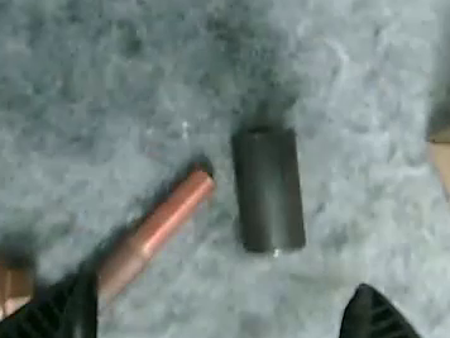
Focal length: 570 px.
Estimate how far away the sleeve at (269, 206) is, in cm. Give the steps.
Actual size: about 3.6 cm
Edges: (261, 126), (274, 253)
Apparent size = sqrt((274 - 261)^2 + (253 - 126)^2) = 128 px
Depth = focal length * actual size / apparent size = 570 * 3.6 / 128 = 16.0 cm
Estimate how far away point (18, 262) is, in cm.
16.1
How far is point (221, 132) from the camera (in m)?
0.168
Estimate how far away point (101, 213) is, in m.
0.164
